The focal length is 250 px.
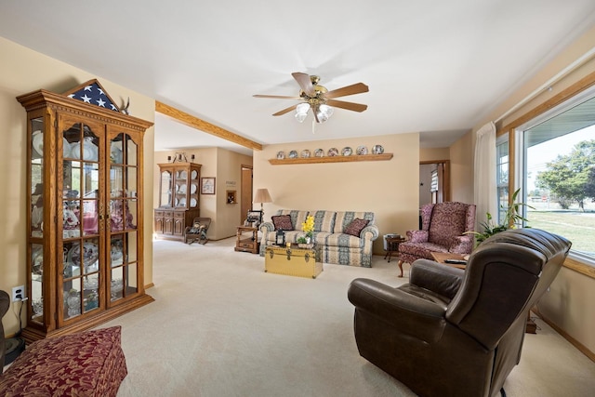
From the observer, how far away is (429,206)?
4.23 metres

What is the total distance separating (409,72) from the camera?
2.45 meters

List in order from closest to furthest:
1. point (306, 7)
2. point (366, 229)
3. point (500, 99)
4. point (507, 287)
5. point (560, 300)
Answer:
point (507, 287), point (306, 7), point (560, 300), point (500, 99), point (366, 229)

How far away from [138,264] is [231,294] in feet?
3.52

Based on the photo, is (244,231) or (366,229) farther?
(244,231)

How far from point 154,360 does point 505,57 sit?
148 inches

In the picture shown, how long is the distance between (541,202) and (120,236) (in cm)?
442

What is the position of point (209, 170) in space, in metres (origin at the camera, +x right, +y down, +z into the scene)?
(-2.34, -0.74, 6.62)

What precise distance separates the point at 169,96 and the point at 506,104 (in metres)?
4.24

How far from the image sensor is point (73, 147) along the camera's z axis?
2189mm

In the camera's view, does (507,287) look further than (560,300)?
No

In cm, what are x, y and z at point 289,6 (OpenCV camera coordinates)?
(-5, -124, 161)

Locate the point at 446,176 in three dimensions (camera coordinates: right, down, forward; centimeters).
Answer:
(363, -54, 605)

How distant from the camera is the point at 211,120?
411 cm

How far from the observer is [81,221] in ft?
7.34

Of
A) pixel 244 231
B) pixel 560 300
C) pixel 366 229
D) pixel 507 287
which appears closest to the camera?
pixel 507 287

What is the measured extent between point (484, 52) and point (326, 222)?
3.51 m

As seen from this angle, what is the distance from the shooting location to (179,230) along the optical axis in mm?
6348

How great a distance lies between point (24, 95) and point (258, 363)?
2761mm

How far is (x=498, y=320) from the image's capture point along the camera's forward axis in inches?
43.0

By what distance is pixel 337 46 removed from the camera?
2.03 metres

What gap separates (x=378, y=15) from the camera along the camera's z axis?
1.67 metres

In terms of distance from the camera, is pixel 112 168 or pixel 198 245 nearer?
pixel 112 168
